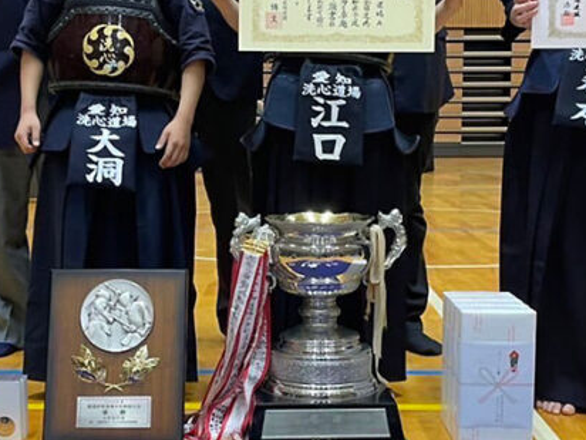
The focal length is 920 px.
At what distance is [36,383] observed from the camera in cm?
270

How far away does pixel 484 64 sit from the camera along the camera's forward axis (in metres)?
13.3

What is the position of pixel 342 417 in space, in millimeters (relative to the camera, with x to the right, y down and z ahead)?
(118, 474, 2261)

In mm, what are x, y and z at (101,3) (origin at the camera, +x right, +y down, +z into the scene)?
(-501, -567, 2378)

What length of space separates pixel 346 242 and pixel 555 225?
2.07 ft

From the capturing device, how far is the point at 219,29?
2711 millimetres

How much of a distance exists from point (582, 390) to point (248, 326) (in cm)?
94

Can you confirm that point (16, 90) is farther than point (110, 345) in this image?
Yes

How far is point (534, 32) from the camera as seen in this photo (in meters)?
2.40

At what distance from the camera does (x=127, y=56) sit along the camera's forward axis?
239 centimetres

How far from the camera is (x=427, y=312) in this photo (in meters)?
3.81

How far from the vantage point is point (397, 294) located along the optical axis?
2.64 m

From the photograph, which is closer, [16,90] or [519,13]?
[519,13]

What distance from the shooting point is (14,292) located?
10.2 feet

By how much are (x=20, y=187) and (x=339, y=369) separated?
130 centimetres

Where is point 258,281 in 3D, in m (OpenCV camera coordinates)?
(-0.09, 0.15, 2.30)

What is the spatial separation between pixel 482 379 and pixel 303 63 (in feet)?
3.02

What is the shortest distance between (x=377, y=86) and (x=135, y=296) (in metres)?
0.83

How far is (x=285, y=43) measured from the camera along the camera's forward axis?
2.28 meters

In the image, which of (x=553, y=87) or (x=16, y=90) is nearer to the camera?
(x=553, y=87)

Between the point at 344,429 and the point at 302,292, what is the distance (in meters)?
0.35
